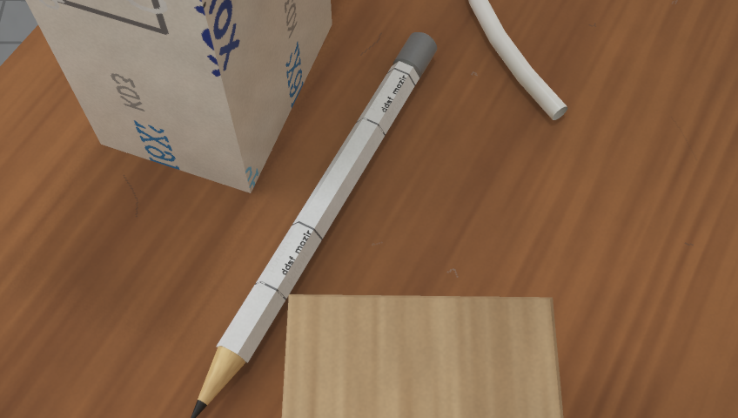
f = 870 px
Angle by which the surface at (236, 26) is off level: 90 deg
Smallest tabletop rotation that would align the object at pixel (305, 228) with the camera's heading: 28 deg
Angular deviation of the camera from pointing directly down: 27 deg
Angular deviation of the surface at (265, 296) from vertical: 90 deg
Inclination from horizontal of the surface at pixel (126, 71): 90 deg
